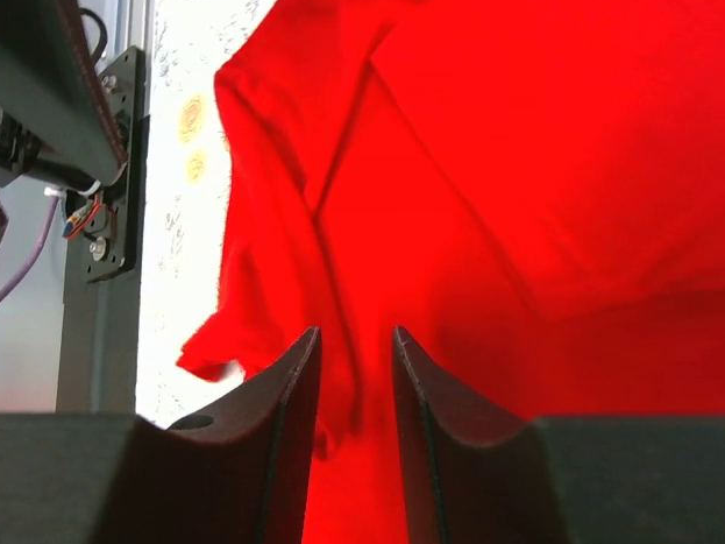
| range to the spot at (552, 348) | 157 millimeters |
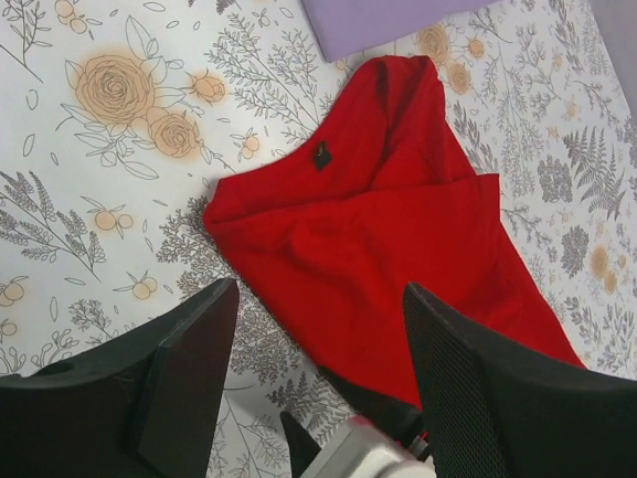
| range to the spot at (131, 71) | 257 millimeters |
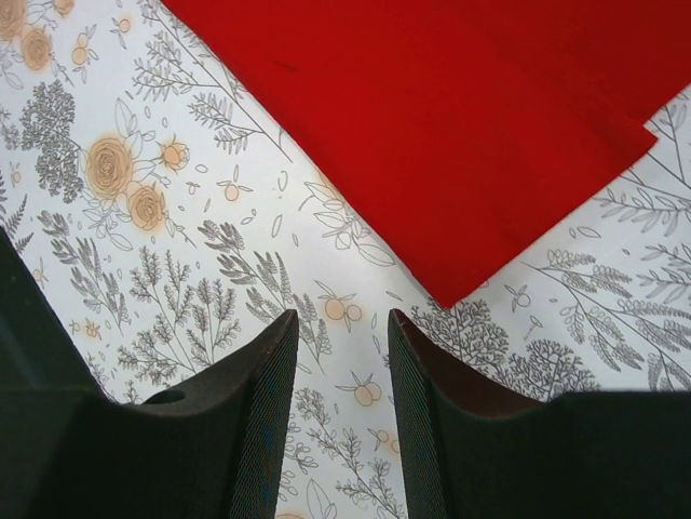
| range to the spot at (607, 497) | 30 millimeters |
